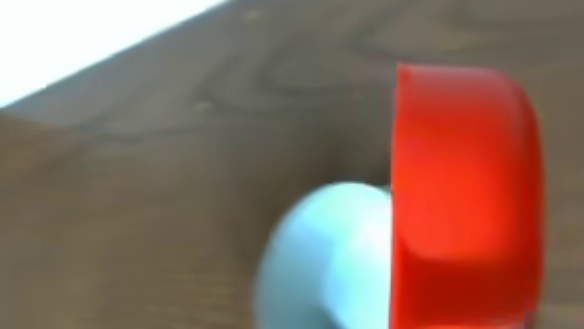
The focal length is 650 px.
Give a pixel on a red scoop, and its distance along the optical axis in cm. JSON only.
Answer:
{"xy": [461, 224], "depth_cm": 9.1}

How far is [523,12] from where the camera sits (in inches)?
16.46

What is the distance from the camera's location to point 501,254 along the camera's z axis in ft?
0.299

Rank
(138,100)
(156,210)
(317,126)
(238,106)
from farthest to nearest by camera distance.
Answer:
(138,100) > (156,210) > (238,106) > (317,126)

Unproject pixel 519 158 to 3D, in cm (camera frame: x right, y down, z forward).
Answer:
(3.5, -0.1, 9.5)

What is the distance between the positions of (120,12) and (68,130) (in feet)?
0.601

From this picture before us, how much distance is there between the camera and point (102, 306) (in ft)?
2.206

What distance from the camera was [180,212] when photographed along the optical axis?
2.053 ft

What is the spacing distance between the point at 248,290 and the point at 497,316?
44.5cm

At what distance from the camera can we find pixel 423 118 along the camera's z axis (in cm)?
9.8

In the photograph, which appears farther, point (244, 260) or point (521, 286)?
point (244, 260)

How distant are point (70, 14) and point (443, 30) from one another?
1.514 feet

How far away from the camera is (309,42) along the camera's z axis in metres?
0.566

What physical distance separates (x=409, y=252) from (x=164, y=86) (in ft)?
2.129

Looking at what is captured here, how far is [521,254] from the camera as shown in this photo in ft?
0.302

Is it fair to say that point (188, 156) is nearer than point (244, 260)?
No

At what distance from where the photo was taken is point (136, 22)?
758 mm

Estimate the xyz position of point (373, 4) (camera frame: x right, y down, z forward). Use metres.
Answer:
(0.067, -0.126, 0.524)
